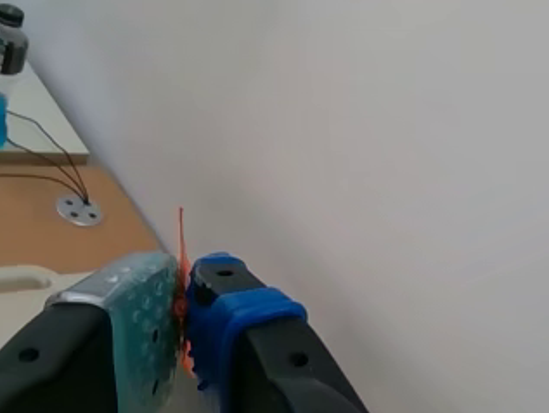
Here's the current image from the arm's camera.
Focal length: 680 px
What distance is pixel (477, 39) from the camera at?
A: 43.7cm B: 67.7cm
B: 67.7cm

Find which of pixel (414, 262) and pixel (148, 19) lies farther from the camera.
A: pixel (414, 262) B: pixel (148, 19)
B: pixel (148, 19)

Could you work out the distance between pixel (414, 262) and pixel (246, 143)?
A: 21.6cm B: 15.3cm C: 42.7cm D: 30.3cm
D: 30.3cm

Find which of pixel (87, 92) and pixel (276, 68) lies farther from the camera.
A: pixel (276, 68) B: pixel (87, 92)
B: pixel (87, 92)

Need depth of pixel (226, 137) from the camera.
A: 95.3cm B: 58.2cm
A: 95.3cm

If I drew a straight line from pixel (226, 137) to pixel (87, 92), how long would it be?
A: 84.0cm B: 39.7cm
B: 39.7cm

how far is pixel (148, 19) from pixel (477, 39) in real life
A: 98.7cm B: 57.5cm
B: 57.5cm

